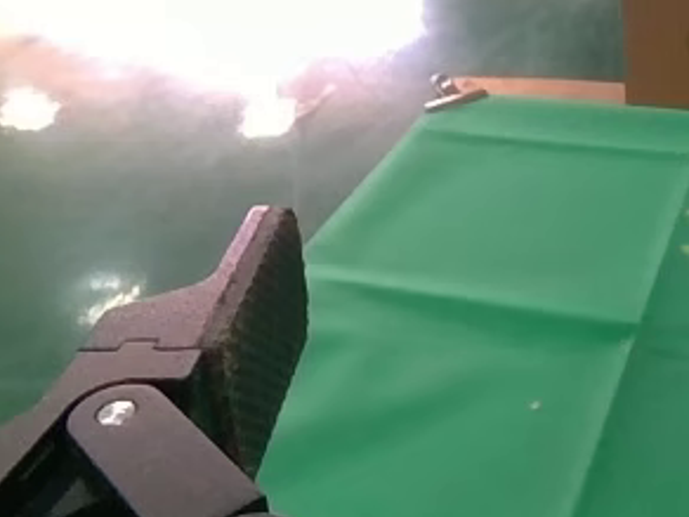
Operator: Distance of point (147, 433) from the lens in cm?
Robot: About 11.3 centimetres.
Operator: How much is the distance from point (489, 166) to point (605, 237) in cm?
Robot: About 16.0 centimetres.
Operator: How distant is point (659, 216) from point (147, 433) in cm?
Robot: About 86.6 centimetres.
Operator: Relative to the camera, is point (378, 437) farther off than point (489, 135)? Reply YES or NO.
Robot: NO.
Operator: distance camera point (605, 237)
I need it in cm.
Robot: About 90.4 centimetres.
